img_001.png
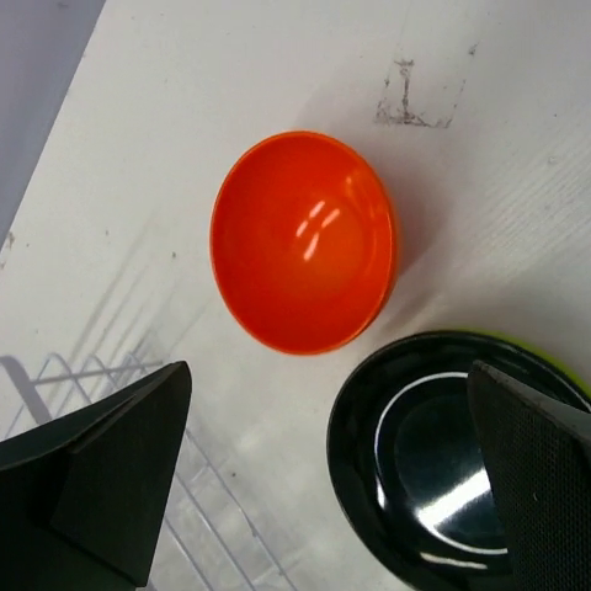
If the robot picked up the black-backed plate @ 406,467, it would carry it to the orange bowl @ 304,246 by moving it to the left in the frame.
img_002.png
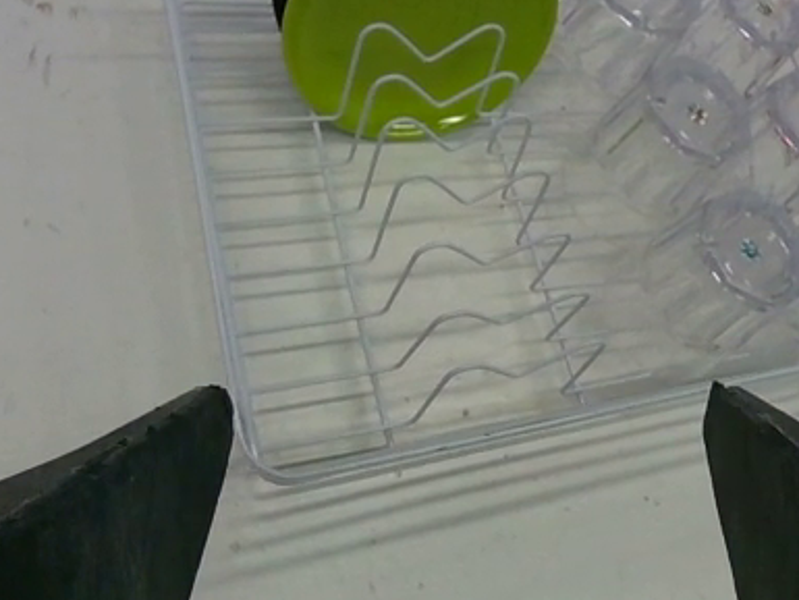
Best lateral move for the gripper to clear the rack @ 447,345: right.
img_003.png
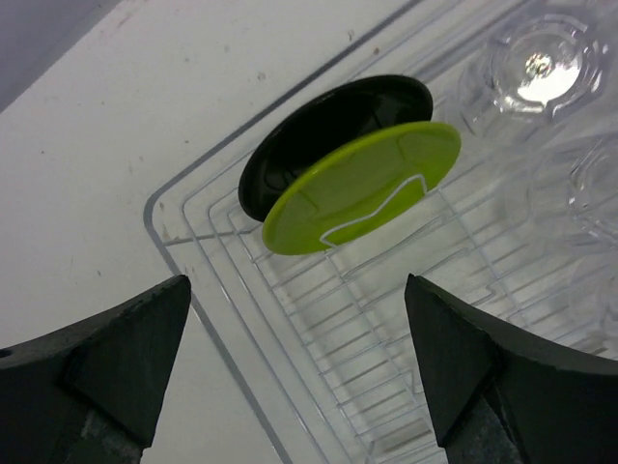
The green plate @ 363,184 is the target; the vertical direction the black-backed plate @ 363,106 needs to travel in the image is down.
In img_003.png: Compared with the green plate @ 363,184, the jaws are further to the left in the image.
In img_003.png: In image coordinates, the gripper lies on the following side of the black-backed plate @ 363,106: left.
